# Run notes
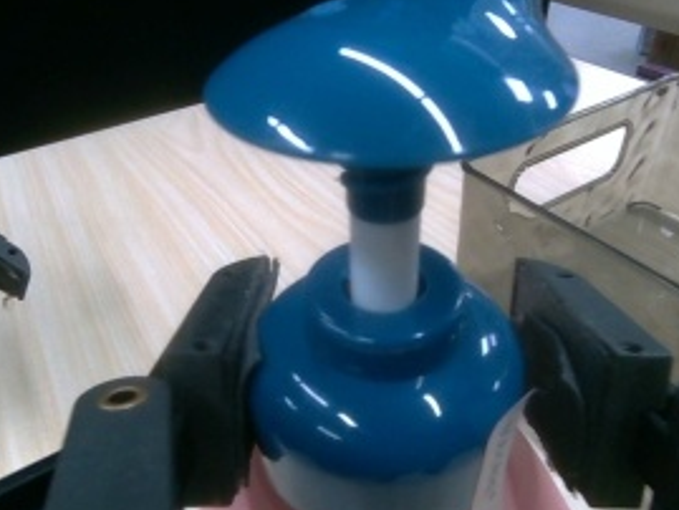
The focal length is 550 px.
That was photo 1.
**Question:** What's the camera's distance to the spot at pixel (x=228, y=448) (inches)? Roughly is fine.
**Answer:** 3 inches

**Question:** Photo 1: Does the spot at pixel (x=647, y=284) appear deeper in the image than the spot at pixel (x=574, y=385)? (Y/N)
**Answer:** Y

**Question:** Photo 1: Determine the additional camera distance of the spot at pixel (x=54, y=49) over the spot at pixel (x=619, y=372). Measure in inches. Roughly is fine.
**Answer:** 24 inches

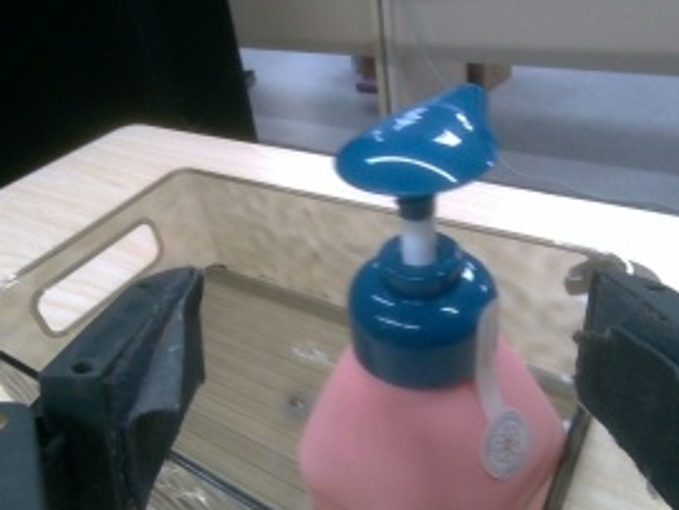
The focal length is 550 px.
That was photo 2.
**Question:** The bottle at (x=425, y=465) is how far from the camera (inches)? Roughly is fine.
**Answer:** 5 inches

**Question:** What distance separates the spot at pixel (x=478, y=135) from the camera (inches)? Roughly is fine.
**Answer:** 5 inches

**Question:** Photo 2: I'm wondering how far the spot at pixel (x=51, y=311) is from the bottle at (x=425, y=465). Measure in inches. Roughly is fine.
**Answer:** 13 inches

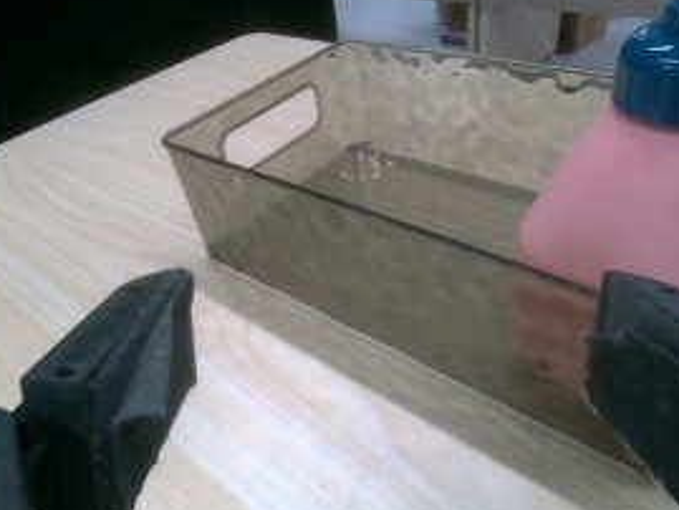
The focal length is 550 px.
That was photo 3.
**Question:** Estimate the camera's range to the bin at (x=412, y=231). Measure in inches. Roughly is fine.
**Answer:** 8 inches

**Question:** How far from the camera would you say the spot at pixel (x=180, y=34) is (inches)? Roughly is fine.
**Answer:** 48 inches

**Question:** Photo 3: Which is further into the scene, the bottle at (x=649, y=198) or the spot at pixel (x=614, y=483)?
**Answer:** The spot at pixel (x=614, y=483)

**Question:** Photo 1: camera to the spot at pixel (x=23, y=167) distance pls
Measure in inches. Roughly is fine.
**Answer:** 15 inches

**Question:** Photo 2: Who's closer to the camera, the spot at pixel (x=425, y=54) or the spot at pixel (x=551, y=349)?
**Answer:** The spot at pixel (x=551, y=349)

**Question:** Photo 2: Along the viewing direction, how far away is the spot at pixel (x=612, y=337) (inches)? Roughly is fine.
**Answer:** 4 inches

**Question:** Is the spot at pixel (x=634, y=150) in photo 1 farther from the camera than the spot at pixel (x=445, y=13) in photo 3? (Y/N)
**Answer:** N

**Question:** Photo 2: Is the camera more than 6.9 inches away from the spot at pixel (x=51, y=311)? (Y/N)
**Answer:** Y

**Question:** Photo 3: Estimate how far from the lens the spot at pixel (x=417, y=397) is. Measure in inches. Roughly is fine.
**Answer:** 9 inches

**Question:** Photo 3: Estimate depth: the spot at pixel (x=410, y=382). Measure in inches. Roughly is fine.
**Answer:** 9 inches

